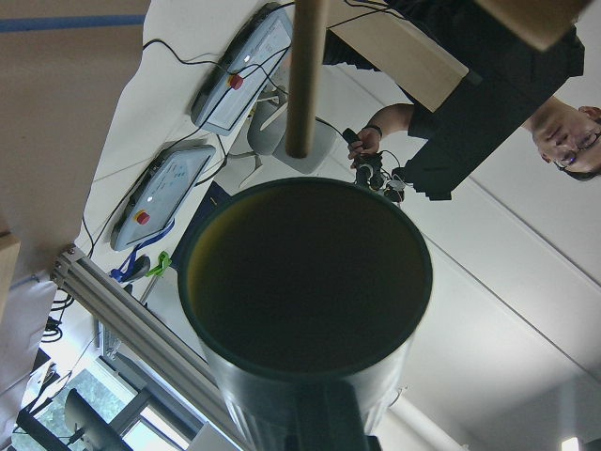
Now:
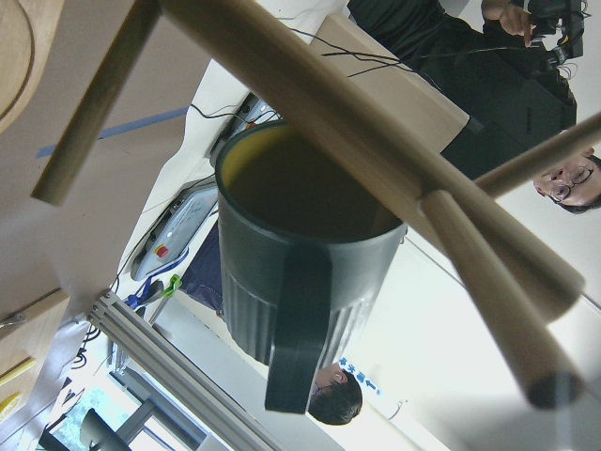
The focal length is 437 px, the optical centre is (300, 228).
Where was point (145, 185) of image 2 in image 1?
[101, 114]
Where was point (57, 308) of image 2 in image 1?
[6, 254]
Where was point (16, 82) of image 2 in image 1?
out of view
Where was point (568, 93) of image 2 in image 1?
[575, 37]
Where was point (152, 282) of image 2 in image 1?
[138, 257]
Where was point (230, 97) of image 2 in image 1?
[211, 43]
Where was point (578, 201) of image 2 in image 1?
[585, 167]
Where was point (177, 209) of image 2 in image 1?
[157, 171]
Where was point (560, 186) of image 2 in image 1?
[564, 152]
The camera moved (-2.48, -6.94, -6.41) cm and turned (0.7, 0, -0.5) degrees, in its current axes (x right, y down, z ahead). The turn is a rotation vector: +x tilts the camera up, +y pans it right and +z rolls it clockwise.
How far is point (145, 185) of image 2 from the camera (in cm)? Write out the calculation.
Same point in image 1: (101, 114)
Lens distortion: small
Corrected for the turn = (101, 114) rotated by (-0.7, 0, 0.5) degrees = (103, 118)
Parallax in y = 118 - 185 = -67 px
Pixels from centre = 118 - 228 = -110 px
Depth = (focal length × move down - pixels from centre × move ahead) / parallax = (437 × (-6.94) - (-110) × (-6.41)) / (-67) = (-3032.78 - 705.1) / (-67) = -3737.88 / (-67) = 55.8 cm
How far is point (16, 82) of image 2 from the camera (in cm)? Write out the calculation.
Same point in image 1: out of view, so can't triangulate
Depth ≈ 27.3 cm
